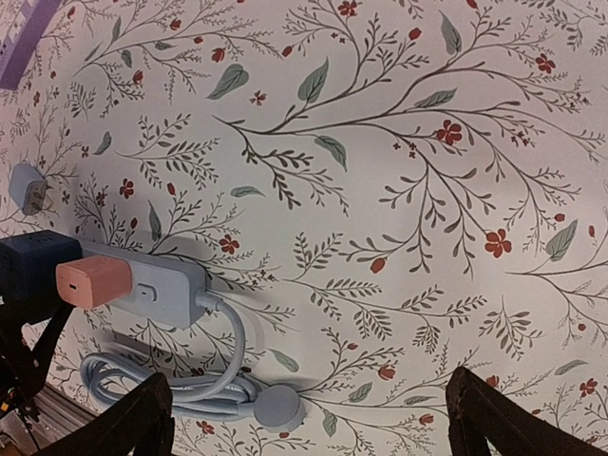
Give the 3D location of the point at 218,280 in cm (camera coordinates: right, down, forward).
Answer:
(-6.3, 4.0, 22.8)

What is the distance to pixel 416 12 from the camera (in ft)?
0.564

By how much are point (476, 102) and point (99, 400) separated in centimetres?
37.2

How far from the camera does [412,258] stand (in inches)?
7.68

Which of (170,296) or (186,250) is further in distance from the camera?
(186,250)

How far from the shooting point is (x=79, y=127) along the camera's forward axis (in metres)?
0.247

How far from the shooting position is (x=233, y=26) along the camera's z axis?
201 millimetres

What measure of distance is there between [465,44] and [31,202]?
41.1cm

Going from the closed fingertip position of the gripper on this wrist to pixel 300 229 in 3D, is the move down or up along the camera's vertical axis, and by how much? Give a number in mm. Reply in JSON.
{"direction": "up", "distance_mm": 51}

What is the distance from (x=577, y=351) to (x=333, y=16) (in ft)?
0.983

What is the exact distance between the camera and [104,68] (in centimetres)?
23.3

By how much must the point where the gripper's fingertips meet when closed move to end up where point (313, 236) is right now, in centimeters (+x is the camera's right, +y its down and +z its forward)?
(0.4, -4.6, 11.5)

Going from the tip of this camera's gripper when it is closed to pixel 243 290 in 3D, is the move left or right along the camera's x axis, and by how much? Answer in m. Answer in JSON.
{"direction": "left", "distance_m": 0.045}

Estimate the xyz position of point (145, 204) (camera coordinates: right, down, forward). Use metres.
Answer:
(-0.126, -0.017, 0.236)

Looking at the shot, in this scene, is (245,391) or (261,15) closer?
(261,15)

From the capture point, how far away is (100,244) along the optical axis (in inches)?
9.50

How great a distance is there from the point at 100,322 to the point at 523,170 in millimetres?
380

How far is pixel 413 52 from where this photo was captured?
0.177m

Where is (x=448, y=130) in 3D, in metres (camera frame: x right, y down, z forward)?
(0.088, -0.058, 0.179)

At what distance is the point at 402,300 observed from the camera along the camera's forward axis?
200 mm

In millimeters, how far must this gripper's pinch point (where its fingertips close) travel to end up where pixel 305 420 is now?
171

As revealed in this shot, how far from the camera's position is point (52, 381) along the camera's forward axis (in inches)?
12.66

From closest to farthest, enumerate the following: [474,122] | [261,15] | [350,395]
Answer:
[474,122] < [261,15] < [350,395]

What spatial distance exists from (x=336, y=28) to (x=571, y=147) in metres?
0.175

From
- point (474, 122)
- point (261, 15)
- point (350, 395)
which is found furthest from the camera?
point (350, 395)

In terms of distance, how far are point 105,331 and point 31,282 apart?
0.124m

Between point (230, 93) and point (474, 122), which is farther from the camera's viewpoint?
point (230, 93)
